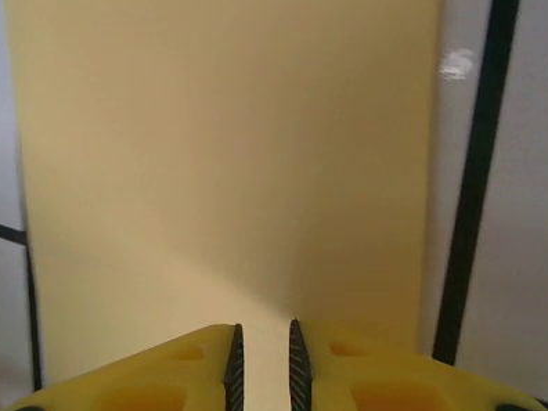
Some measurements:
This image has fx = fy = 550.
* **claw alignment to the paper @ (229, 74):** 0.7 cm left, 4.0 cm up
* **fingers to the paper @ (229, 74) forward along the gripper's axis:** 2.9 cm
